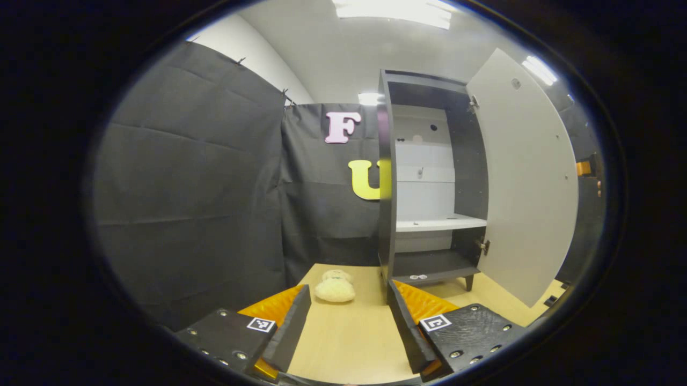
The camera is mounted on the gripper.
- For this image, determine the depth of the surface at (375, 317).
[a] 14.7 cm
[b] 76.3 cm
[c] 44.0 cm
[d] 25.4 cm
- [c]
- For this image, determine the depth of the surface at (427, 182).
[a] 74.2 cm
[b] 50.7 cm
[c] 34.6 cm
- [a]
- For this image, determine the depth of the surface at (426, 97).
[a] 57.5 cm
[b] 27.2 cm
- [a]
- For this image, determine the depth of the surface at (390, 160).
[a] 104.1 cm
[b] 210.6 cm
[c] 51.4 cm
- [c]
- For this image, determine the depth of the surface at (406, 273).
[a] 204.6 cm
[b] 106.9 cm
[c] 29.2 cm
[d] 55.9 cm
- [d]
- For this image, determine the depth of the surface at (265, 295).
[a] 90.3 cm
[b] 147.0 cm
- [a]
